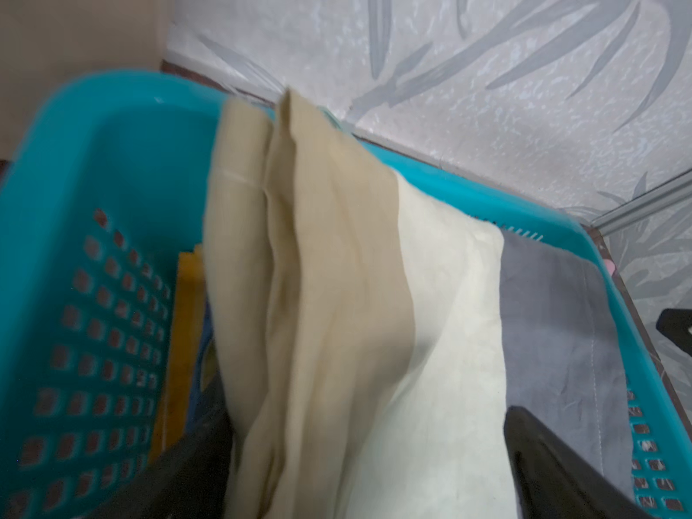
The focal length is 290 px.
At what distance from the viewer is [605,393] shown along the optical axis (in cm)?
18.6

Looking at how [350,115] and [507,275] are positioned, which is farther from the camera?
[350,115]

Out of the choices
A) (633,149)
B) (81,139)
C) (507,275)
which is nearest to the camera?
(81,139)

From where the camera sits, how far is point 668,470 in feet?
0.62

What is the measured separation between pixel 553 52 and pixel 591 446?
1.162 feet

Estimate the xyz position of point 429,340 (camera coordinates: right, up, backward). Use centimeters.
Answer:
(3.9, -3.5, -13.4)

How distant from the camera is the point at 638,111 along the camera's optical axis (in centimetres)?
37.1

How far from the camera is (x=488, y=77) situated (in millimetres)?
320

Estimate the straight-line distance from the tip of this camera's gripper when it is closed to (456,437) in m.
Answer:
0.06

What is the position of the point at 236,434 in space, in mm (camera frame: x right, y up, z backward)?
(-31, -47, -87)

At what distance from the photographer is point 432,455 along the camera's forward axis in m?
0.13

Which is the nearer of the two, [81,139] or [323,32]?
[81,139]

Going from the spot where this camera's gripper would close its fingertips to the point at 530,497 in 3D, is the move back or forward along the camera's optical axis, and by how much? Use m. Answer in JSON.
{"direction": "back", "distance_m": 0.018}

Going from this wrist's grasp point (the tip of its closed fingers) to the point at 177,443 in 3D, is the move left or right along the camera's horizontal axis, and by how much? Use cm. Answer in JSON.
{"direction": "left", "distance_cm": 5.1}

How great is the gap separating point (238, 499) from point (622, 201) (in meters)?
0.77

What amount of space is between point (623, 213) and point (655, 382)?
0.52 meters

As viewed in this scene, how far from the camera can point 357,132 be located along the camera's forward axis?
367mm

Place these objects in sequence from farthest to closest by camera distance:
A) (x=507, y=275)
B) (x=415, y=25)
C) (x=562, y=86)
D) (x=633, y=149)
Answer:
(x=633, y=149)
(x=562, y=86)
(x=415, y=25)
(x=507, y=275)

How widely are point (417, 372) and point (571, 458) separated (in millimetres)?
68

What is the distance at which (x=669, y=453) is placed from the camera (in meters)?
0.19

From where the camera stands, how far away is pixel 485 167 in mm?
441

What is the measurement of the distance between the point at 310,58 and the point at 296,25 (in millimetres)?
29

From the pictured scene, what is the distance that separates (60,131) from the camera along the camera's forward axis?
10.0cm

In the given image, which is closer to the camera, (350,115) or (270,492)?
(270,492)

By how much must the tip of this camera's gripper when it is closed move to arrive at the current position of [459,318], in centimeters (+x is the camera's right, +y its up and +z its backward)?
(5.2, 2.1, -5.1)

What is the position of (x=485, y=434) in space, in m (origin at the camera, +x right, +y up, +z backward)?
(0.067, -0.079, -0.135)

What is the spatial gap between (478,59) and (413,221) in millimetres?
276
